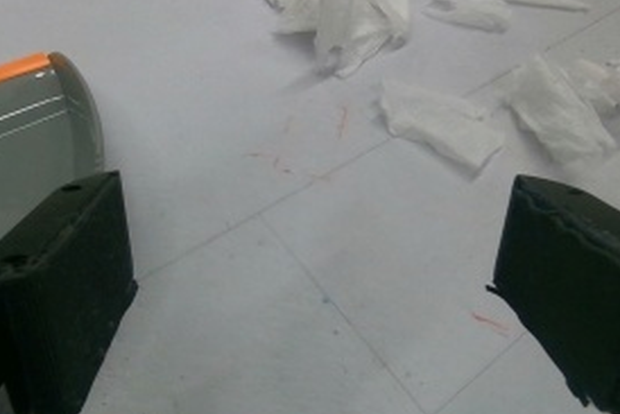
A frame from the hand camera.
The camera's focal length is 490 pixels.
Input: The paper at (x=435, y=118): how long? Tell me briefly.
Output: Somewhere around 55 mm.
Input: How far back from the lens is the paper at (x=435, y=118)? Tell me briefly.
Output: Maybe 216 mm.
